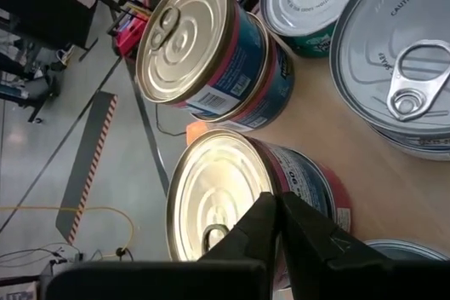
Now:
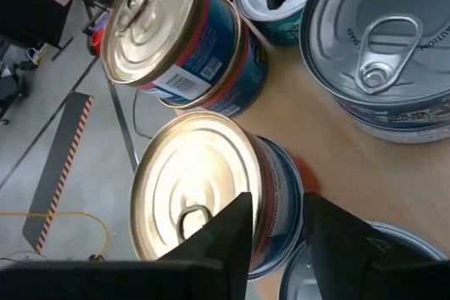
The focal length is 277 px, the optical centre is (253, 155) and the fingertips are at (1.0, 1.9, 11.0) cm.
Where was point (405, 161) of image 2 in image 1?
[436, 179]
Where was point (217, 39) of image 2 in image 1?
[246, 58]
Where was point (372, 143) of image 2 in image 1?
[402, 159]
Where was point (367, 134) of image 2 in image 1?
[397, 150]
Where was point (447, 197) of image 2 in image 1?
out of view
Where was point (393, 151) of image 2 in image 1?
[424, 168]
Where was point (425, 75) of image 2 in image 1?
out of view
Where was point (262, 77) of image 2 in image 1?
[289, 88]
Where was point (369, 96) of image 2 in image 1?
[401, 123]
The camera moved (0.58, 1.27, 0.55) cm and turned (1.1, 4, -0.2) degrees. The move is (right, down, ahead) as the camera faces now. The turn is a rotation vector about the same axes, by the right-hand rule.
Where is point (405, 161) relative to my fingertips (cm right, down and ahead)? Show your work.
Same point in image 1: (436, 179)
Lens distortion: small
Corrected for the turn = (436, 179) rotated by (-1.1, -4, 0.2) degrees = (410, 184)
Disparity in y = 184 - 161 = 23 px
Pixels from centre = 184 - 155 = 29 px
Depth = (focal length * move down - pixels from centre * move ahead) / disparity = (277 * 1.27 - 29 * 0.55) / 23 = (351.79 - 15.95) / 23 = 335.84 / 23 = 14.6 cm
Right of the camera = (x - centre x) * depth / focal length = (405 - 253) * 14.6 / 277 = 8.0 cm
Down from the camera = (y - centre y) * depth / focal length = (161 - 155) * 14.6 / 277 = 0.3 cm
From the fingertips = (right, down, depth) - fingertips = (8.0, 0.3, 14.6) - (1.0, 1.9, 11.0) = (7.0, -1.6, 3.6) cm
Would closing now pinch that exact spot? no
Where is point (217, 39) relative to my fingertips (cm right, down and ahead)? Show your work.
Same point in image 1: (246, 58)
Lens distortion: small
Corrected for the turn = (246, 58) rotated by (-1.1, -4, 0.2) degrees = (227, 63)
Disparity in y = 63 - 39 = 24 px
Pixels from centre = 63 - 155 = -92 px
Depth = (focal length * move down - pixels from centre * move ahead) / disparity = (277 * 1.27 - (-92) * 0.55) / 24 = (351.79 - (-50.6)) / 24 = 402.39 / 24 = 16.8 cm
Right of the camera = (x - centre x) * depth / focal length = (217 - 253) * 16.8 / 277 = -2.2 cm
Down from the camera = (y - centre y) * depth / focal length = (39 - 155) * 16.8 / 277 = -7.0 cm
From the fingertips = (right, down, depth) - fingertips = (-2.2, -7.0, 16.8) - (1.0, 1.9, 11.0) = (-3.2, -8.9, 5.8) cm
Would closing now pinch that exact spot? no
